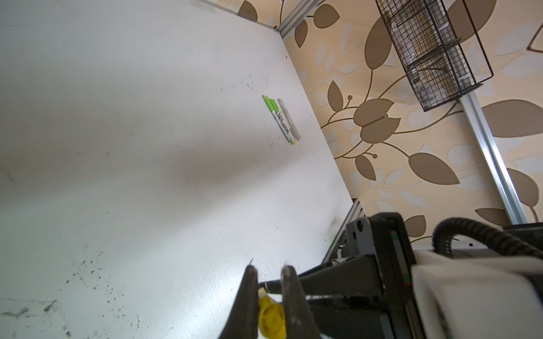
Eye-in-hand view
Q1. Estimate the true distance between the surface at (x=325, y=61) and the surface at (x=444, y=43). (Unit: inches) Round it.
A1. 14 in

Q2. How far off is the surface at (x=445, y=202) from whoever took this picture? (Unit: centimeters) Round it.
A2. 64 cm

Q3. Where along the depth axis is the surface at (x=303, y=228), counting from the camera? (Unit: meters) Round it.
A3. 0.49 m

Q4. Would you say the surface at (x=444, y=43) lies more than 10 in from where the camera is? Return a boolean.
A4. true

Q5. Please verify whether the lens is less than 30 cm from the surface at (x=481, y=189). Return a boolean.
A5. false

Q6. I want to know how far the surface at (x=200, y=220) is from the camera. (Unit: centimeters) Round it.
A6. 31 cm

